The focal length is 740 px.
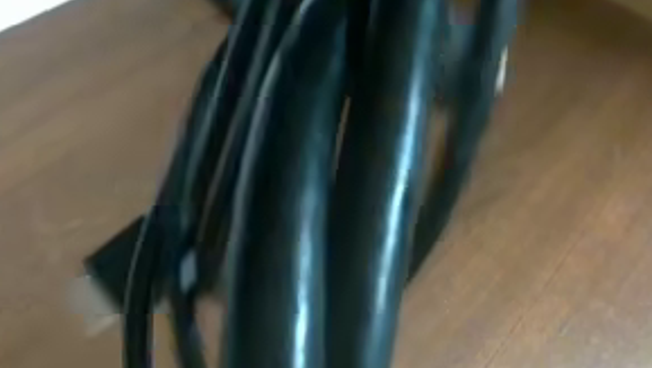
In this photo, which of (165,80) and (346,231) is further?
(165,80)

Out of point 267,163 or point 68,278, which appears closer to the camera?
point 267,163

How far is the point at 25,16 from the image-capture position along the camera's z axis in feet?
2.16

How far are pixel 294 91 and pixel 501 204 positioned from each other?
578 mm

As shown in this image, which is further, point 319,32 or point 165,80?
point 165,80

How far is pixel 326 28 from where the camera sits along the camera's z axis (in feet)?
0.23

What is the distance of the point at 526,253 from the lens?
59.0 cm

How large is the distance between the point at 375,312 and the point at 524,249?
0.56m

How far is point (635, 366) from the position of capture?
1.755 feet

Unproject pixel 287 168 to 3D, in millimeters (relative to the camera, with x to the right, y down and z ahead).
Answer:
(-3, -1, 63)

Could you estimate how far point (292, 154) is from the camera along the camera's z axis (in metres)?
0.06

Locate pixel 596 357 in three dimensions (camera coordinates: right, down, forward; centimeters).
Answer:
(19.6, 12.7, 53.3)

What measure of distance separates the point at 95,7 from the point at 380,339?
27.29 inches

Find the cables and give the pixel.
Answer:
(323, 263)

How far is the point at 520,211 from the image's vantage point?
2.040 ft

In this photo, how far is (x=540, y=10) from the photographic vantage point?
862 mm

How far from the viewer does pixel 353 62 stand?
0.07 meters
